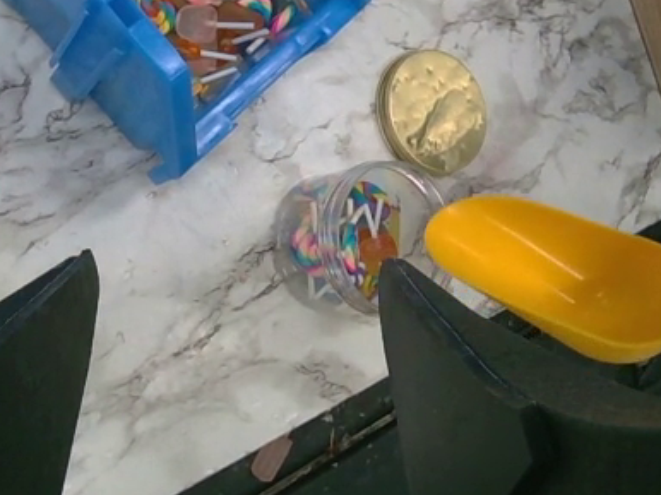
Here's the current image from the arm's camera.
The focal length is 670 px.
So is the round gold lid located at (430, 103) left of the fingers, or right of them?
right
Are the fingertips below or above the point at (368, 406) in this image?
above
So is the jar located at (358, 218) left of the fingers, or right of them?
right
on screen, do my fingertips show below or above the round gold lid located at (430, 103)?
below
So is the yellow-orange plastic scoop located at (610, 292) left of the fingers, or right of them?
right
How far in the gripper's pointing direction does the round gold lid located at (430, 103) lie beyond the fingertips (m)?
0.242 m
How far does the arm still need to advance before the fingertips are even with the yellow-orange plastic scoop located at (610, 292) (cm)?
8.1 cm
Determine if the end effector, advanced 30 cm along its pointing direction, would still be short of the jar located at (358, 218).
no
